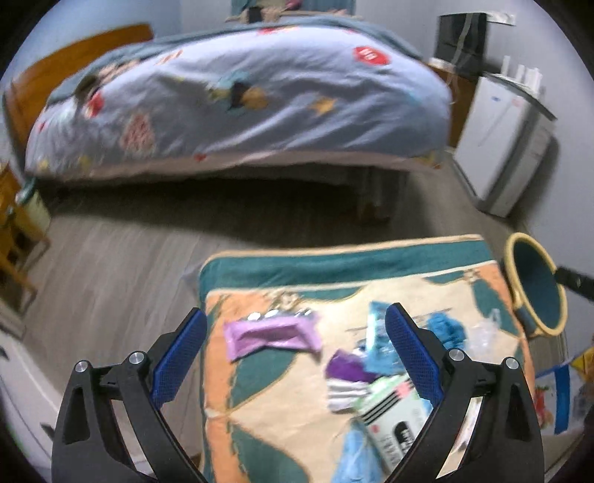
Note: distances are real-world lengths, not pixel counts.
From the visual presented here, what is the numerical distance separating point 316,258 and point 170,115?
20.35 inches

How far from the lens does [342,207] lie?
0.734m

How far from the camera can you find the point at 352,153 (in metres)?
0.425

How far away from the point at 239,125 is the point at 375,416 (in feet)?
1.833

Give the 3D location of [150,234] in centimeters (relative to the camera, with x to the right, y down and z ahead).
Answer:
(-48.7, -3.6, 64.8)

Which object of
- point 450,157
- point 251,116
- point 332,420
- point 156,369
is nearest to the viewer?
point 156,369

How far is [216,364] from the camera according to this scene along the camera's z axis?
0.235m

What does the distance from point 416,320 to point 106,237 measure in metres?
0.958

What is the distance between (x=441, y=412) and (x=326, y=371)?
0.723 ft

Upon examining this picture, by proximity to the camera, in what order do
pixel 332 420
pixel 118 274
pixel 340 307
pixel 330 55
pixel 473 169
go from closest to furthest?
pixel 332 420
pixel 340 307
pixel 330 55
pixel 118 274
pixel 473 169

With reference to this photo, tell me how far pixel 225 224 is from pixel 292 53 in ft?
1.684

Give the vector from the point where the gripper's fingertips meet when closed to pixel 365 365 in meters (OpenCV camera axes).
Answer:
(0.073, 0.094, 0.084)

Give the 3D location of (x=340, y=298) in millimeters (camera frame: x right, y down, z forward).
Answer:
(57, 70, 295)

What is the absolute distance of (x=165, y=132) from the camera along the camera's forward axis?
47.8 centimetres

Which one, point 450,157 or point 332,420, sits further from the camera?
point 450,157

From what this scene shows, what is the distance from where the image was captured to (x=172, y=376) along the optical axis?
0.067 metres

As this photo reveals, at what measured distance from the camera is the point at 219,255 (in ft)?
1.085

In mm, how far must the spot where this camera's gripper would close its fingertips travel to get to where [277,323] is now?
125

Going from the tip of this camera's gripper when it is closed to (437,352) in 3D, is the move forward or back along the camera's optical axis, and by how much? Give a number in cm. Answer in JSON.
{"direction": "back", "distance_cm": 6.4}

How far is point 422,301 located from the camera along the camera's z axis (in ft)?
0.950

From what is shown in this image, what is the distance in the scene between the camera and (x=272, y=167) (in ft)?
1.801

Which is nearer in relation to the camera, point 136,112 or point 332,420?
point 332,420

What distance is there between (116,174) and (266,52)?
626 mm

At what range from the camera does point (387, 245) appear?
1.121ft

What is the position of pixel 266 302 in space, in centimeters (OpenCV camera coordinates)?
(-4.1, 7.4, 28.8)

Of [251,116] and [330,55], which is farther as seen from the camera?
[251,116]

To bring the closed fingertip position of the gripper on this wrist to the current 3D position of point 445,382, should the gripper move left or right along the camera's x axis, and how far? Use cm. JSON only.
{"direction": "right", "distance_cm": 4.9}
